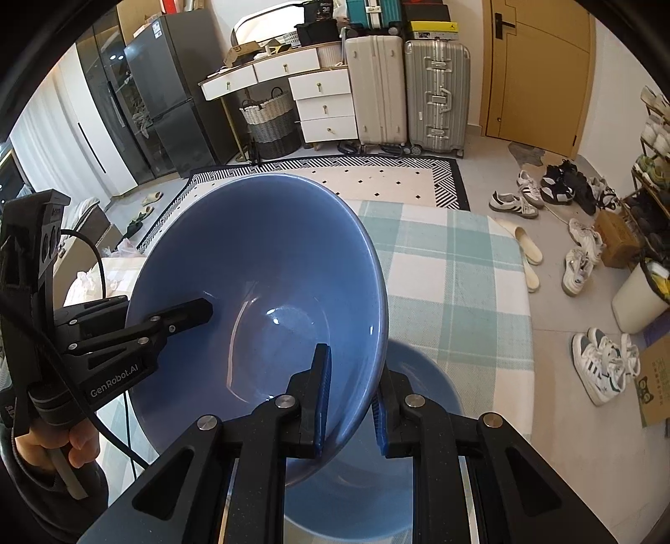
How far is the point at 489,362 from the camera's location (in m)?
0.271

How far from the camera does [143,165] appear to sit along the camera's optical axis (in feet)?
6.118

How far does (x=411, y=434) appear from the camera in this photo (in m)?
0.068

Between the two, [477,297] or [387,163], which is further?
[387,163]

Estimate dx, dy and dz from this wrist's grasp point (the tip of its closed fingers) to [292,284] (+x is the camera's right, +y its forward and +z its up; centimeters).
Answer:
(-4.1, 5.6, 4.0)

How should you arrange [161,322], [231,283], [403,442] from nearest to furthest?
[403,442]
[161,322]
[231,283]

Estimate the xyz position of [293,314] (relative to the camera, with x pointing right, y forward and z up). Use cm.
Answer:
(-3.9, 18.7, -1.9)

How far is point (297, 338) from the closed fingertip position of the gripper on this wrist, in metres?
0.064

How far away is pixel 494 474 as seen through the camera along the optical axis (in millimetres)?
45

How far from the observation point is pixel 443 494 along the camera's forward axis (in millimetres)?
41

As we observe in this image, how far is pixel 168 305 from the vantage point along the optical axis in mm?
160

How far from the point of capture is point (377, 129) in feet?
4.533

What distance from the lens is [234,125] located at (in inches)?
62.03

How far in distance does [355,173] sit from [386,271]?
1212 millimetres

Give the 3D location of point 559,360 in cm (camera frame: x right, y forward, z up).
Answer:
(74.7, 64.6, -24.8)

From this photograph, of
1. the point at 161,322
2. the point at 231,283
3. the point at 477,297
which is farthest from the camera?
the point at 477,297

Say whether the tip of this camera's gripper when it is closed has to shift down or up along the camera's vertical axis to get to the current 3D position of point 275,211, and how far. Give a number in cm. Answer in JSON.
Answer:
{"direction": "up", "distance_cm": 8.8}

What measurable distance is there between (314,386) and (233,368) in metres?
0.122

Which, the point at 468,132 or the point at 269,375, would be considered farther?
the point at 468,132

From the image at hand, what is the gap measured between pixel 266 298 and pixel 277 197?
7.8cm

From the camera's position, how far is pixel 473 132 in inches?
64.21

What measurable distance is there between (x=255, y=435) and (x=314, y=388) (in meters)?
0.030

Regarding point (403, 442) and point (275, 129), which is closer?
point (403, 442)

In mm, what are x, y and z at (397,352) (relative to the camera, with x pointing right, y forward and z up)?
(44, 219, -55)

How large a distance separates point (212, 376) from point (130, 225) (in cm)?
228.7

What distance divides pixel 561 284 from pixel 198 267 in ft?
3.930

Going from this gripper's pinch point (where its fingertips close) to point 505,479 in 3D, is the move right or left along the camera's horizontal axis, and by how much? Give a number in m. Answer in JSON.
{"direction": "right", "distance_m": 0.038}
